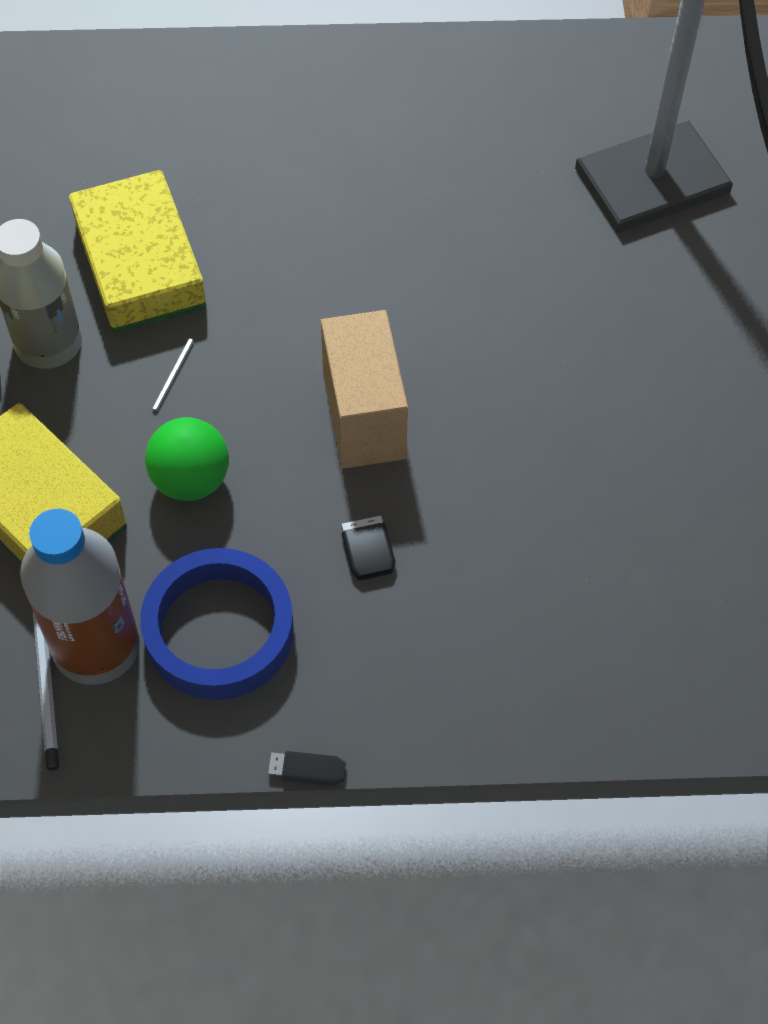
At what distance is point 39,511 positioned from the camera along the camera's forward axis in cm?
107.9

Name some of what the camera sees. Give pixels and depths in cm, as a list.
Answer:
- plug (368,548): 110.1 cm
- sponge (138,251): 119.1 cm

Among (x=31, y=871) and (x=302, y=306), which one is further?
(x=31, y=871)

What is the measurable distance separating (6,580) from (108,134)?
0.395 metres

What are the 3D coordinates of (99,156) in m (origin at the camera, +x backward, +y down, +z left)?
(-1.280, -0.278, 0.223)

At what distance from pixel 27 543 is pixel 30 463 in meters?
0.061

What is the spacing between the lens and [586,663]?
1072mm

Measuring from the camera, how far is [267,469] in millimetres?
1143

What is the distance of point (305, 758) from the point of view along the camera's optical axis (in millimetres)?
1031

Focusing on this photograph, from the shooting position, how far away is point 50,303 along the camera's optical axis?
1123 mm

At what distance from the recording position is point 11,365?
3.883 ft

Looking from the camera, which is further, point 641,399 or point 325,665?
point 641,399

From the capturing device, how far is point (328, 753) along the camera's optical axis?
1041mm

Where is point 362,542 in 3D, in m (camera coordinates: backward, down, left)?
(-1.104, 0.021, 0.014)

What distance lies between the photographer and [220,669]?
41.05 inches

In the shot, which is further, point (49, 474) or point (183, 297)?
point (183, 297)

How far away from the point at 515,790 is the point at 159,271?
17.79 inches

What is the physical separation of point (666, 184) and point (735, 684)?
40.7 cm
